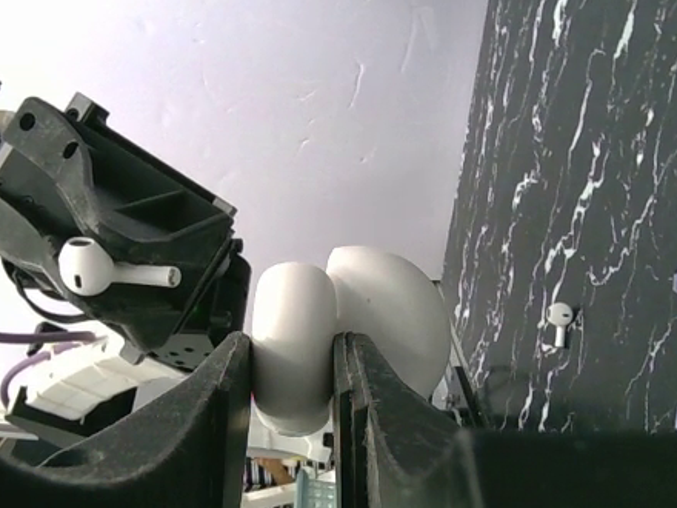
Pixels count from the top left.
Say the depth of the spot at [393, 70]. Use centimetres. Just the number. 76.8
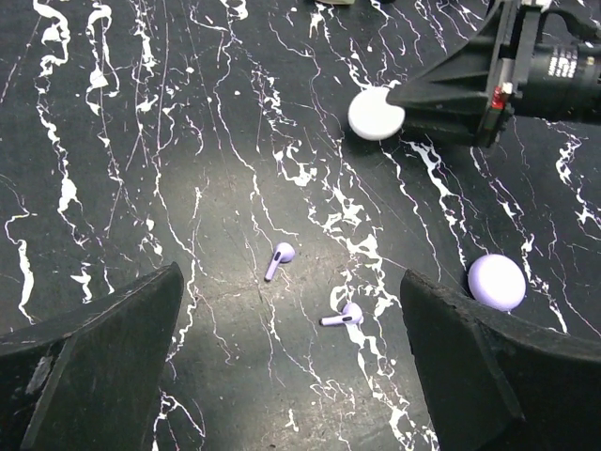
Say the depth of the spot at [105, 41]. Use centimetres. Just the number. 33.5
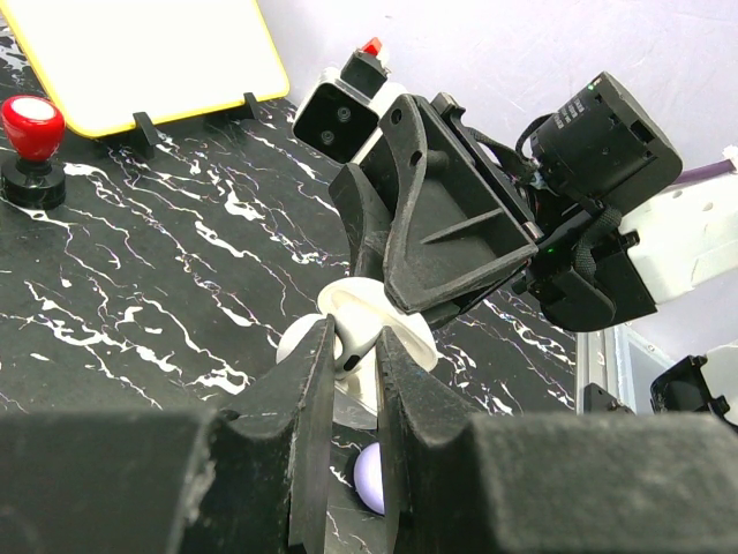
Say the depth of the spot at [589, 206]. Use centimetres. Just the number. 26.8
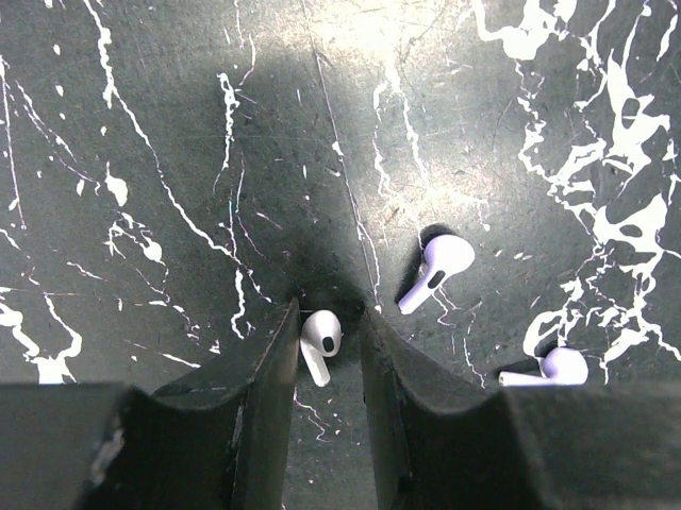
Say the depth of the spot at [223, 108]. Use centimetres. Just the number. 12.3
